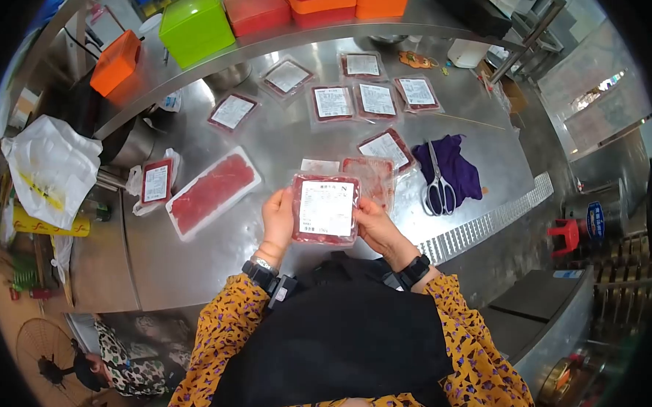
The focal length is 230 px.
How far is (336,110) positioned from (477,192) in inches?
19.24

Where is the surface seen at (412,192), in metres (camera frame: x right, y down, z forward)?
(0.234, -0.032, 0.580)

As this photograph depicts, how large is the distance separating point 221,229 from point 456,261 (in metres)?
1.500

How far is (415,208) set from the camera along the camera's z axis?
1.875 ft

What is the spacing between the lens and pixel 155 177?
552 mm

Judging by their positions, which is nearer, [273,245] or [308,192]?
[273,245]

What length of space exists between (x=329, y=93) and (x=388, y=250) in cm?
47.4

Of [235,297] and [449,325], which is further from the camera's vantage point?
[235,297]

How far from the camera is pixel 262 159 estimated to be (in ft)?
1.909

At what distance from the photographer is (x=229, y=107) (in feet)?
1.963

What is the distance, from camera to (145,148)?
0.572 meters

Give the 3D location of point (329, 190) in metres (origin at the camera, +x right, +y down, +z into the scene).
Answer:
(0.007, -0.024, 0.428)

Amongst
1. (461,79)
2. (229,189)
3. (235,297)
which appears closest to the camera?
(235,297)

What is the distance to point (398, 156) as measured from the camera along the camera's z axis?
0.581 meters

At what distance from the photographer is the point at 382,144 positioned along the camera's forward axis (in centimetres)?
58.7

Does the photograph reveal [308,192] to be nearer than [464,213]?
Yes

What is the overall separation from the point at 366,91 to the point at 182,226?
2.125ft

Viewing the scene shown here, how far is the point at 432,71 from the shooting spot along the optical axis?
2.196ft

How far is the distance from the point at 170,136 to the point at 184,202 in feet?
0.922

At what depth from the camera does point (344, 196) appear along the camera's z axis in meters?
0.419

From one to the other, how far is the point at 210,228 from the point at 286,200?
0.253 metres

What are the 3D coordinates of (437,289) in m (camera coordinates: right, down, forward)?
(0.192, 0.147, 0.333)

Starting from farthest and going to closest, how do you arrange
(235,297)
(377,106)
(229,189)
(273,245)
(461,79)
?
(461,79)
(377,106)
(229,189)
(273,245)
(235,297)
